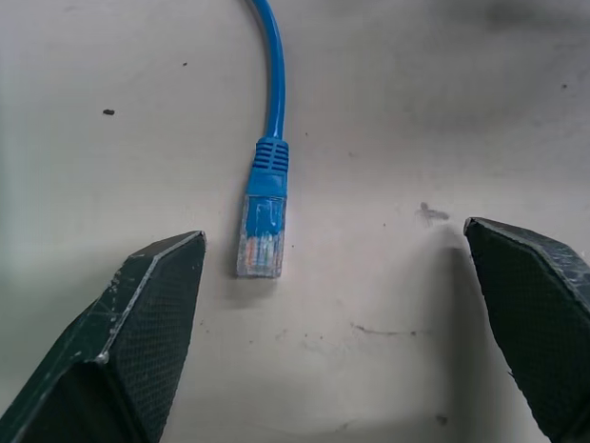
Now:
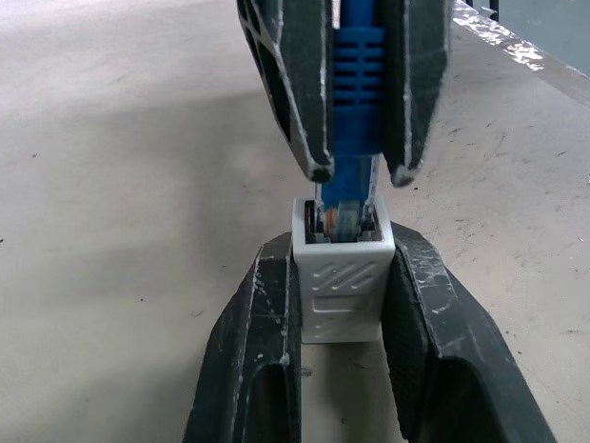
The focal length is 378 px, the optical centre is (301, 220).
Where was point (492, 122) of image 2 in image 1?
out of view
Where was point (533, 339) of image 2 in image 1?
out of view
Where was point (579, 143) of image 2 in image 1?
out of view
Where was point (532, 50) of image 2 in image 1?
out of view
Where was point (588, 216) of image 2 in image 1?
out of view
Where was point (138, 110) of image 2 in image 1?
out of view
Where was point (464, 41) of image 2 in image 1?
out of view
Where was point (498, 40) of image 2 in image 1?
out of view
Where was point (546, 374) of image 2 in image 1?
out of view
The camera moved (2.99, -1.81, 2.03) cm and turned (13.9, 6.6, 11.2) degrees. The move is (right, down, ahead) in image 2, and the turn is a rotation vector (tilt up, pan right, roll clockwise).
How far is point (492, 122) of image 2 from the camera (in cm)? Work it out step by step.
In image 1: out of view, so can't triangulate
Depth ≈ 14.7 cm
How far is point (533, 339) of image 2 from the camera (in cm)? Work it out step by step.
In image 1: out of view, so can't triangulate
Depth ≈ 8.9 cm
